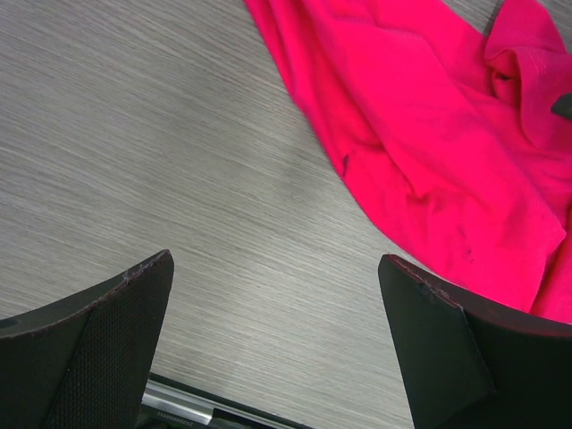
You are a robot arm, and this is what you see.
9 cm forward along the gripper axis — would that still leave it short of the red-pink cloth at (427,111)?
Yes

The red-pink cloth at (427,111) — left of the gripper or not?
No

